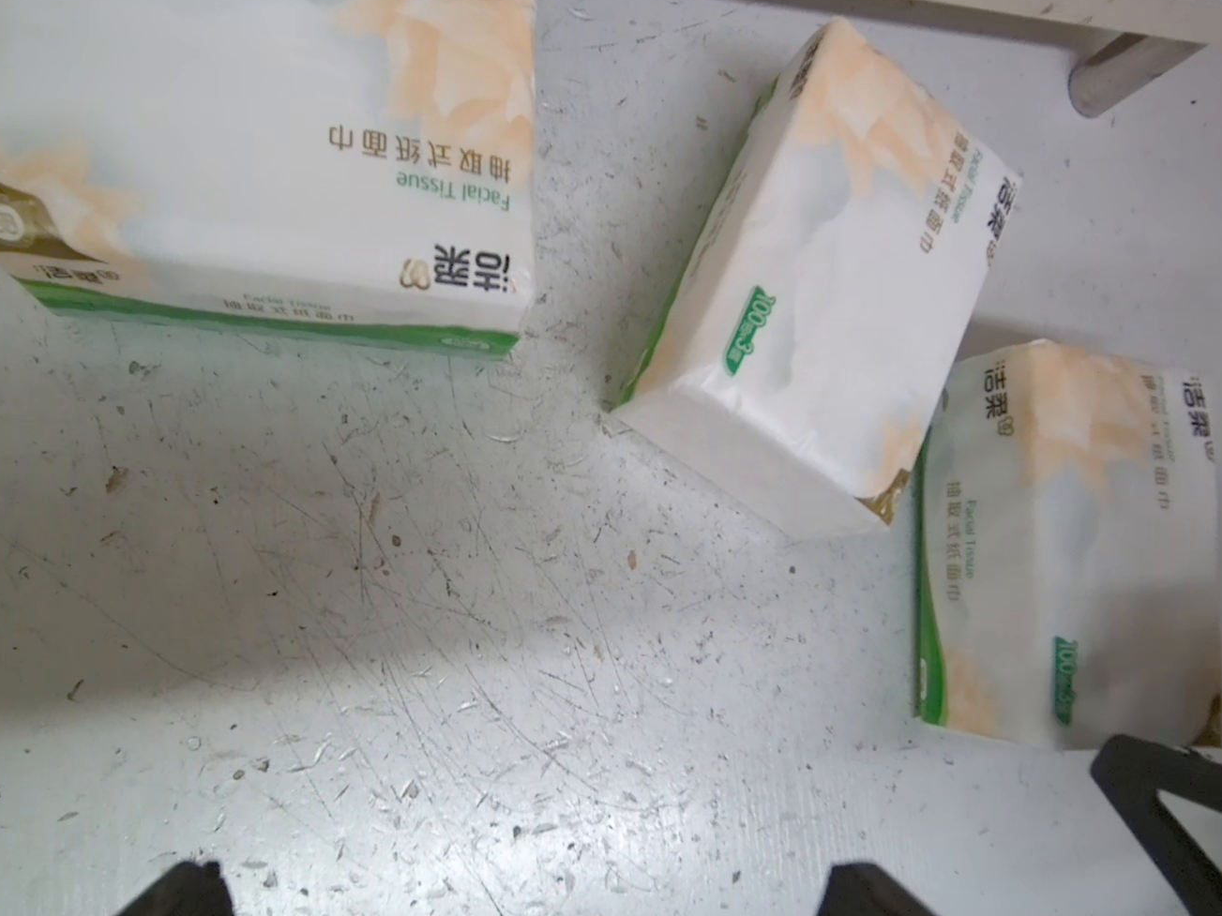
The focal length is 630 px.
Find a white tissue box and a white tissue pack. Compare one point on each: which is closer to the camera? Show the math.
White tissue box: pixel (1070, 460), depth ≈ 21.6 cm
White tissue pack: pixel (251, 152), depth ≈ 15.2 cm
Compare the depths: 15.2 < 21.6
Closer to the camera: white tissue pack
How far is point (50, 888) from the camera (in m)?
0.179
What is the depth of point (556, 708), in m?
0.219
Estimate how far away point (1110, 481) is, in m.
0.217
